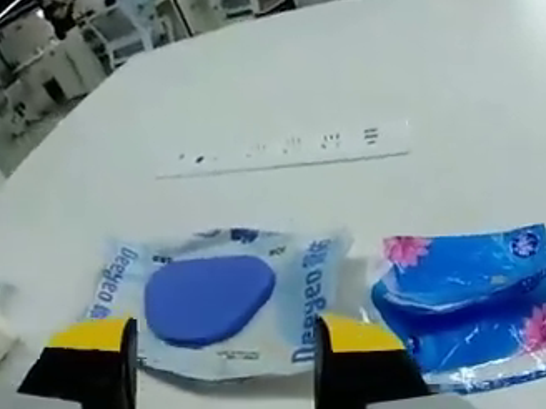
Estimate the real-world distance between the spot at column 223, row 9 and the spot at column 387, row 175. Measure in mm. 2793 mm
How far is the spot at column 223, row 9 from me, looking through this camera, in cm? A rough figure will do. I'd say 256 cm.
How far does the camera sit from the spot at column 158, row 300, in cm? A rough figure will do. I'd estimate 26 cm.
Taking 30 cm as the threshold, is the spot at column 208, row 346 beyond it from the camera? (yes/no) No.
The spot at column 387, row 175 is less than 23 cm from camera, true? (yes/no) No.
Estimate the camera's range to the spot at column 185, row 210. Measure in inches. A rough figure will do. 14 in or so.
